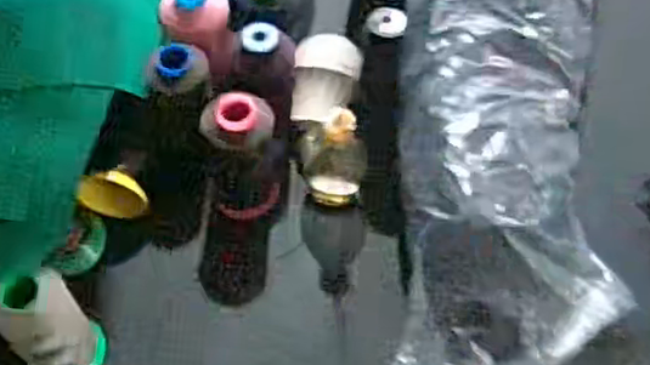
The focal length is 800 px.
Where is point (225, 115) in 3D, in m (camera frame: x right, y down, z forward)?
(-0.074, -0.050, 0.590)

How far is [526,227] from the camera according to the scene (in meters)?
0.580

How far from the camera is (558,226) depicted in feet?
1.968

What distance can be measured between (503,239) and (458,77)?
14.5 cm

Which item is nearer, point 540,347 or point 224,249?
point 540,347

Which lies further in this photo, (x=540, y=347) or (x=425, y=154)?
(x=425, y=154)

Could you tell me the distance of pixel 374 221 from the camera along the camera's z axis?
2.246 ft

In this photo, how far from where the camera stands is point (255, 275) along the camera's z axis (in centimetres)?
68.4

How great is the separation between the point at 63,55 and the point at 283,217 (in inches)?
8.98

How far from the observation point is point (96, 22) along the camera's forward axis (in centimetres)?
64.2

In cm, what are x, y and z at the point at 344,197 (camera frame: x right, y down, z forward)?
(1.6, 1.2, 68.9)

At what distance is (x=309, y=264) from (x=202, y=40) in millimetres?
211

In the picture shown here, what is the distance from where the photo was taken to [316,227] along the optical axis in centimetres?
68.9

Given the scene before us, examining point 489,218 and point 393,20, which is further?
point 393,20

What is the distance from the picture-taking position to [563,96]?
2.160 ft

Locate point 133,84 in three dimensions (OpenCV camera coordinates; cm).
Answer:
(-15.6, -8.0, 63.5)

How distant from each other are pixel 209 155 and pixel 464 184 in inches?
8.79

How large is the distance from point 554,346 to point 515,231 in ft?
0.270

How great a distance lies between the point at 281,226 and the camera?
68.9 centimetres

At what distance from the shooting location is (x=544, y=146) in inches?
24.45

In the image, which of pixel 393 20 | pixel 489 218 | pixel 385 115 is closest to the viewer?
pixel 489 218

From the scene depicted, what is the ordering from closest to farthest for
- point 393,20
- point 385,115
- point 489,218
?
point 489,218 < point 393,20 < point 385,115

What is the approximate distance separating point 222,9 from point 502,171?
0.885ft
